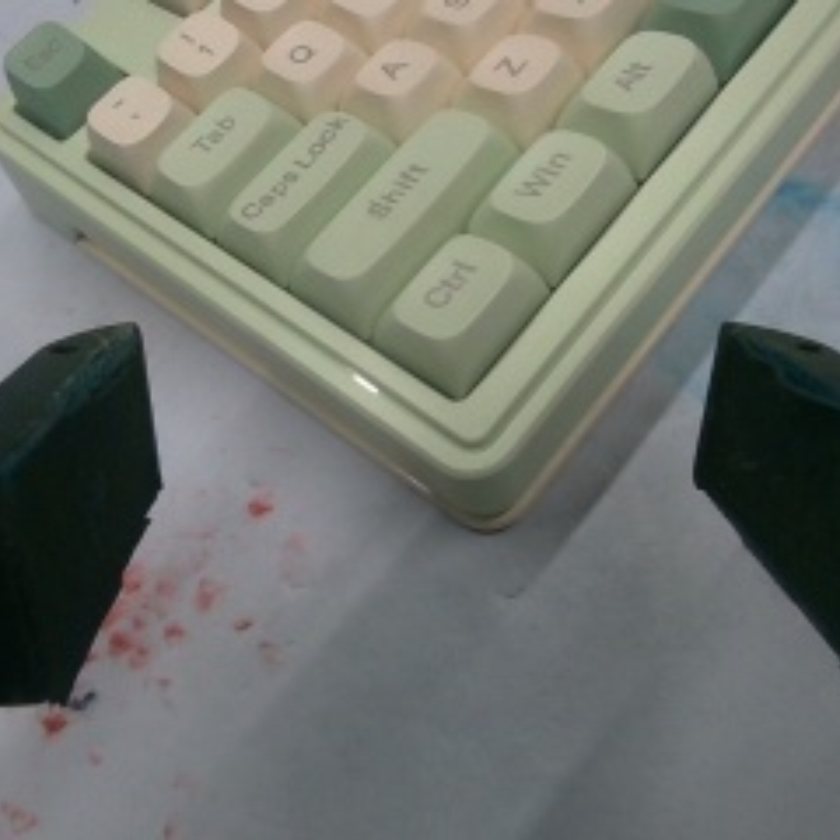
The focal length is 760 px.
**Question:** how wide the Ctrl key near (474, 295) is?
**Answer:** 2.1 cm

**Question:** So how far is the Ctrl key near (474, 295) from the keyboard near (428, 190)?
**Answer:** 2.2 cm

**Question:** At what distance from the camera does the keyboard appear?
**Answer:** 12.0 cm

